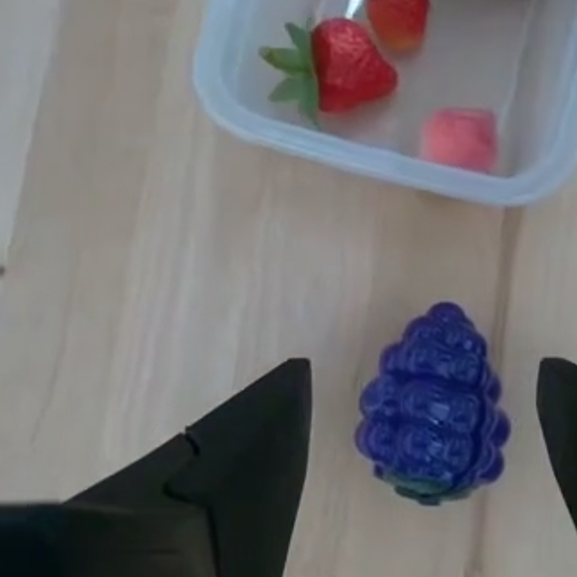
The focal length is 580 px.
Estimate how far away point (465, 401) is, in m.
0.176
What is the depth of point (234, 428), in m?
0.076
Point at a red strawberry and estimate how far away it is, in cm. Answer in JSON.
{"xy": [333, 66], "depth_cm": 20.5}
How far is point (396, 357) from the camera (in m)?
0.186
